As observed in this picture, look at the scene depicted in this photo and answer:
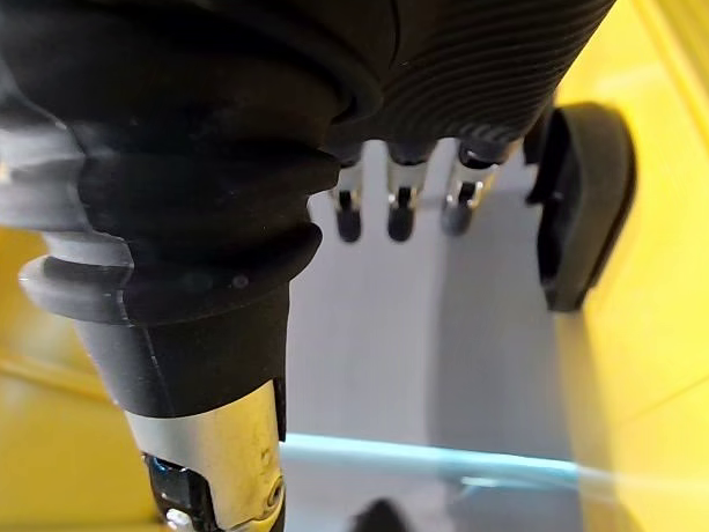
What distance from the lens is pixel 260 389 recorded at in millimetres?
86

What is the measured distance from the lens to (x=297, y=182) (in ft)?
0.219

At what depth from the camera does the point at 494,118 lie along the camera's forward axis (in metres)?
0.097

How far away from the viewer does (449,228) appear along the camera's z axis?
178mm

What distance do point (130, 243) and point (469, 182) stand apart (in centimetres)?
12.8

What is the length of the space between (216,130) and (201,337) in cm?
4.2

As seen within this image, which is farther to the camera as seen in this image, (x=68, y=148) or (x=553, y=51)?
(x=553, y=51)

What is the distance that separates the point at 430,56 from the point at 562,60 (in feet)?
0.102

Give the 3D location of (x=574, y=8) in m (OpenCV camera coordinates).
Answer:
(0.045, -0.053, 0.073)

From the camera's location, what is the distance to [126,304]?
0.202 feet

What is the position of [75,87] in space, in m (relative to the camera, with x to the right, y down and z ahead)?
(-0.034, -0.022, 0.043)

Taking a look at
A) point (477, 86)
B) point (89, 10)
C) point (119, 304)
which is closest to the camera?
point (89, 10)

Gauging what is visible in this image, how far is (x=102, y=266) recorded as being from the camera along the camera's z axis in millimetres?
63

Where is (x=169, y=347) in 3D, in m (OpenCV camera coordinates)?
(-0.038, 0.017, 0.071)

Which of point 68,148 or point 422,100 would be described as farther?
point 422,100

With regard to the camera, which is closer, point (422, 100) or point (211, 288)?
point (211, 288)

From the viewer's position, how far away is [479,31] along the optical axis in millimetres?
72

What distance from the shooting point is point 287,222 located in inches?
2.79

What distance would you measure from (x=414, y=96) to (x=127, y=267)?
0.242 feet

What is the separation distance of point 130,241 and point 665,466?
34.1 cm

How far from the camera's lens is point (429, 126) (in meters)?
0.098

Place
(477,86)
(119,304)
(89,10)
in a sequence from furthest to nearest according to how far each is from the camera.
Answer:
(477,86), (119,304), (89,10)

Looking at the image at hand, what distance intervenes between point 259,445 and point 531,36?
0.382 ft
